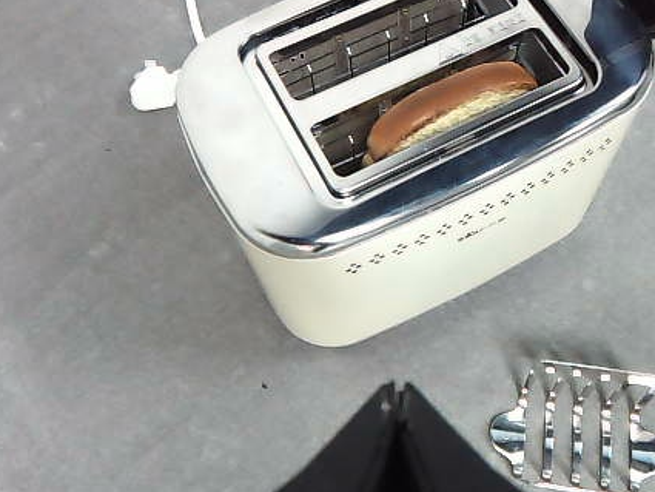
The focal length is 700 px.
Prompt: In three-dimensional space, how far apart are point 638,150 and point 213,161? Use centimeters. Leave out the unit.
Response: 36.5

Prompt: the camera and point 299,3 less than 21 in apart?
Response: Yes

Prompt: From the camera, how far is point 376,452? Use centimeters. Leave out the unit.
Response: 10.0

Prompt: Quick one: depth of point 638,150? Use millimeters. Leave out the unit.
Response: 552

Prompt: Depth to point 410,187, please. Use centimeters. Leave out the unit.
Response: 34.6

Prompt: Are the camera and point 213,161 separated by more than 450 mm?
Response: No

